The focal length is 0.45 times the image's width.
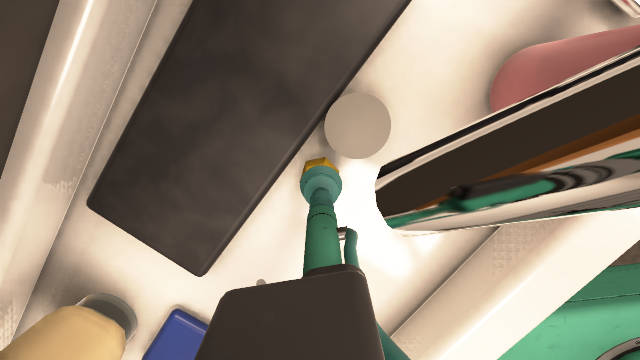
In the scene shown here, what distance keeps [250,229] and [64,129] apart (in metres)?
0.164

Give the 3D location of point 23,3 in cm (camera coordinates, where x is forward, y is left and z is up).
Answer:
(16.6, 16.5, 9.8)

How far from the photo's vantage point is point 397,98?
0.809ft

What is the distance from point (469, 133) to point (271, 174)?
0.198 m

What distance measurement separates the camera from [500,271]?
0.789 feet

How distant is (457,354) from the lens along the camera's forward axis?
0.249 meters

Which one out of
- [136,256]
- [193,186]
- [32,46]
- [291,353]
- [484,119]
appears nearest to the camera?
[291,353]

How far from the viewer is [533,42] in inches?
9.01

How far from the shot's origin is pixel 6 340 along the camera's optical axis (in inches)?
13.14

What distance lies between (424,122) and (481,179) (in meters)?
0.198

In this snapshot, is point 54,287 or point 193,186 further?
point 54,287

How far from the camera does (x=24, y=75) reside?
0.191 m

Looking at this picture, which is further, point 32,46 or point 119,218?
point 119,218

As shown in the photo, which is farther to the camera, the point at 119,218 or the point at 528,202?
the point at 119,218

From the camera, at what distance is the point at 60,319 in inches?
10.70

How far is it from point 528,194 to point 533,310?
0.764 ft

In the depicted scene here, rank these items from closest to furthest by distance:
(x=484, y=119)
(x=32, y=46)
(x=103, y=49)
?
(x=484, y=119) < (x=32, y=46) < (x=103, y=49)

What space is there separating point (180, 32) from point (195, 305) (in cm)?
26.7

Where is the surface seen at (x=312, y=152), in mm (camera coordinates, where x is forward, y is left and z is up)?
(265, 7, 24)

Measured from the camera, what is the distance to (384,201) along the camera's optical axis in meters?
0.093

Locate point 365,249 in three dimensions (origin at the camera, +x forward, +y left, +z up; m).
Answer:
(0.291, -0.044, -0.068)

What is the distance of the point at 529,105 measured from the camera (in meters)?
0.061

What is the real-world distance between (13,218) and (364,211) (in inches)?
11.26
